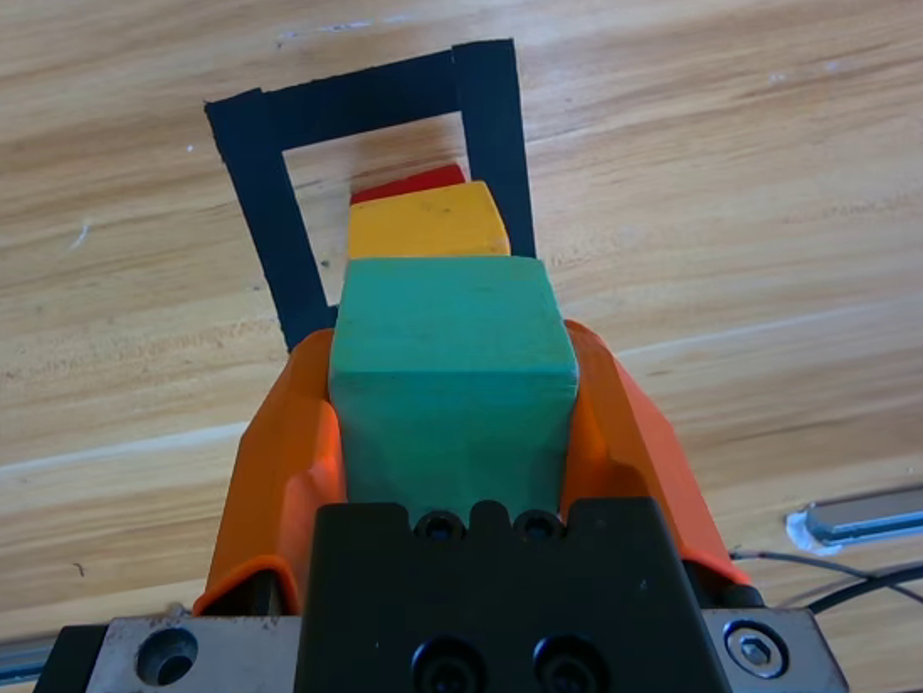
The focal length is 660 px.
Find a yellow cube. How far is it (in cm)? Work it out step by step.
Location: (444, 222)
Edge pixels: (351, 222), (500, 218)
Size in the image = sqrt((500 - 351)^2 + (222 - 218)^2) = 149 px
Physical size: about 4.0 cm
Depth = focal length * physical size / size in the image = 660 * 4.0 / 149 = 17.7 cm
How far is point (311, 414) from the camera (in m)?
0.106
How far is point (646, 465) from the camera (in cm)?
9.4
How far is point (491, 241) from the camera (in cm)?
16.2
